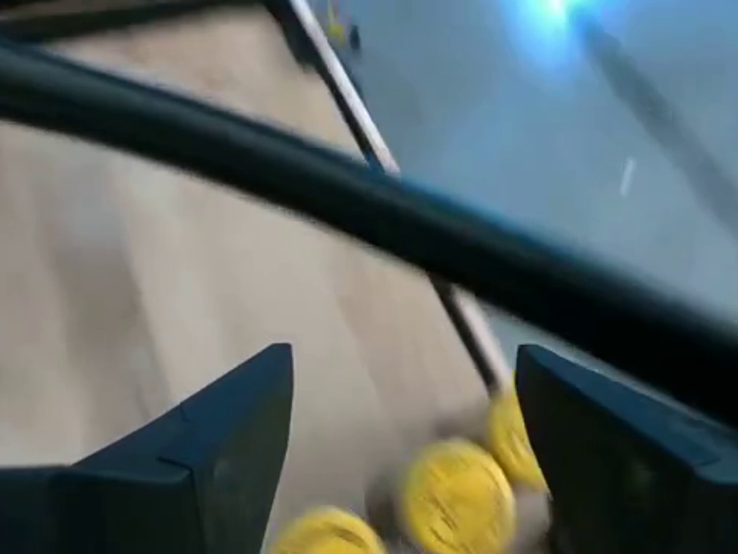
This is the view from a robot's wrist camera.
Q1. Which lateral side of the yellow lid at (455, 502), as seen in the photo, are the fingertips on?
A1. left

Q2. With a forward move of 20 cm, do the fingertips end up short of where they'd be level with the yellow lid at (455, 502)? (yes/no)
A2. No

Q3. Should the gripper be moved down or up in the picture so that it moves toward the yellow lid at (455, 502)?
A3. down

